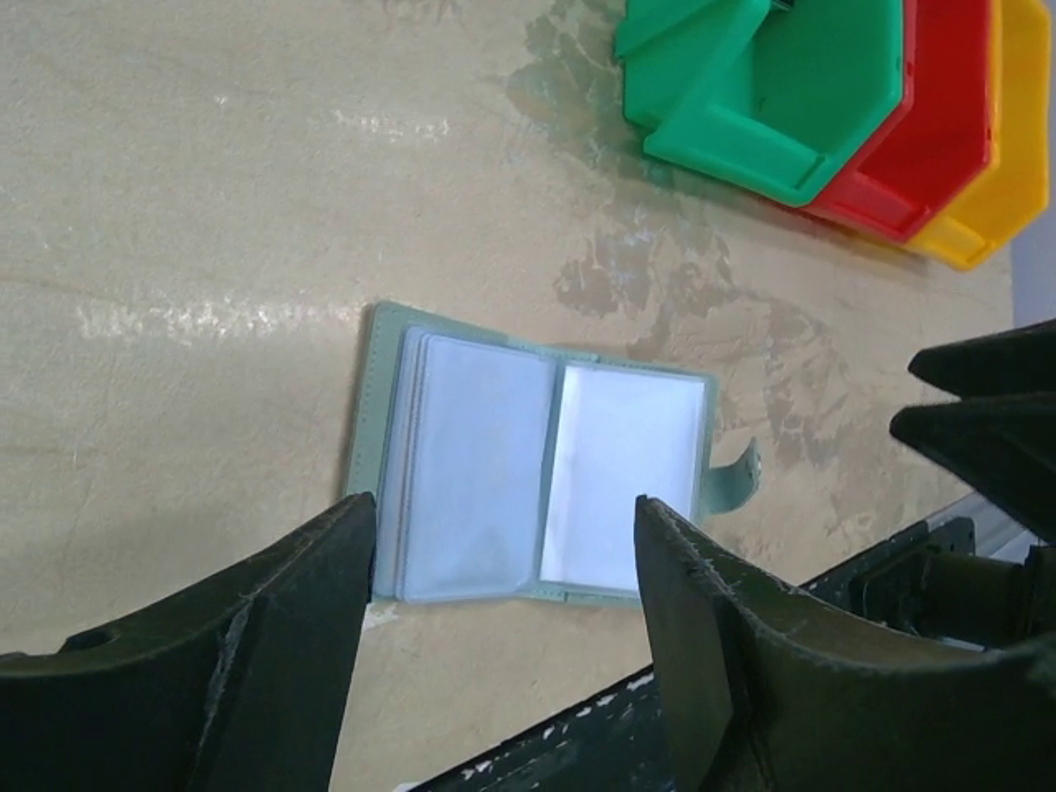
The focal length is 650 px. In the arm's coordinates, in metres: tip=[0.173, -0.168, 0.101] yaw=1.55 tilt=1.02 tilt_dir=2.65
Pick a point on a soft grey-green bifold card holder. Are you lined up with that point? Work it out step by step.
Soft grey-green bifold card holder: pixel (507, 452)
Spot straight below the gripper: (358, 477)
Error right in the image ≈ 0.055 m
Error up in the image ≈ 0.007 m
Image right, in the arm's axes = (cos(yaw), sin(yaw)) = (cos(1.55), sin(1.55)) = (0.021, 1.000)
Image up, in the arm's axes = (-sin(yaw), cos(yaw)) = (-1.000, 0.021)
Move = error right × image right + error up × image up = 0.055 × (0.021, 1.000) + 0.007 × (-1.000, 0.021) = (-0.006, 0.055) m
New position = tip + move = (0.173, -0.168) + (-0.006, 0.055) = (0.167, -0.113) m
Length of the move = √((-0.006)² + 0.055²) = 0.055 m
Lined up (within 0.02 m)? 0.055 ≥ 0.02, so no
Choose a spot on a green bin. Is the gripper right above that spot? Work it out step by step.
Green bin: pixel (756, 98)
Spot straight below the gripper: (358, 477)
Error right in the image ≈ 0.227 m
Error up in the image ≈ 0.200 m
Image right, in the arm's axes = (cos(yaw), sin(yaw)) = (cos(1.55), sin(1.55)) = (0.021, 1.000)
Image up, in the arm's axes = (-sin(yaw), cos(yaw)) = (-1.000, 0.021)
Move = error right × image right + error up × image up = 0.227 × (0.021, 1.000) + 0.200 × (-1.000, 0.021) = (-0.195, 0.231) m
New position = tip + move = (0.173, -0.168) + (-0.195, 0.231) = (-0.022, 0.063) m
Length of the move = √((-0.195)² + 0.231²) = 0.302 m
Lined up (within 0.02 m)? 0.302 ≥ 0.02, so no
